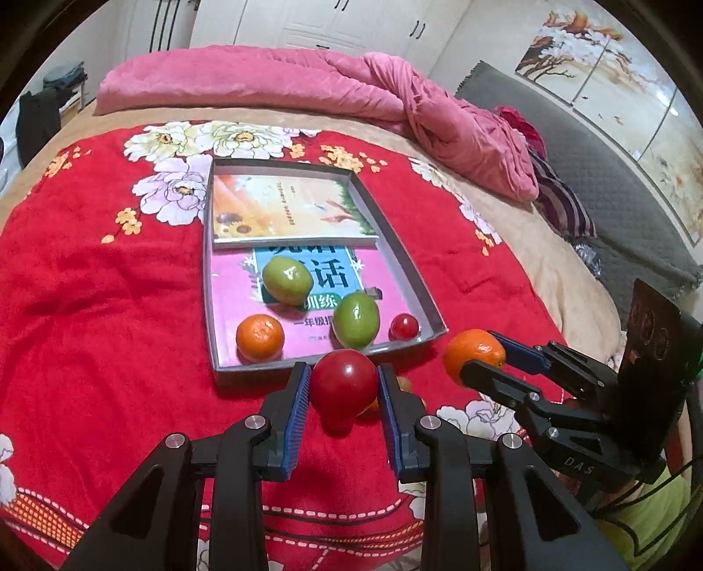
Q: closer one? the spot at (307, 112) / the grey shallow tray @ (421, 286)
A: the grey shallow tray @ (421, 286)
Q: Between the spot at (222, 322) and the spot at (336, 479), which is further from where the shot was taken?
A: the spot at (222, 322)
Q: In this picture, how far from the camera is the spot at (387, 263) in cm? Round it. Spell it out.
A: thirty-four centimetres
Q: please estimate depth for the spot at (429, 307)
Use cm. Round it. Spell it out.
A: twenty-nine centimetres
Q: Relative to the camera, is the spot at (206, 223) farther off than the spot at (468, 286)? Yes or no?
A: no
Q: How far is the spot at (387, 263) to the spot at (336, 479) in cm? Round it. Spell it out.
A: twenty-six centimetres
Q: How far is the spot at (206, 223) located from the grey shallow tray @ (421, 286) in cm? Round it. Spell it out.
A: twenty-five centimetres
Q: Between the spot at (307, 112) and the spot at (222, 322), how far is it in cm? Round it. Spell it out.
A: sixty-six centimetres
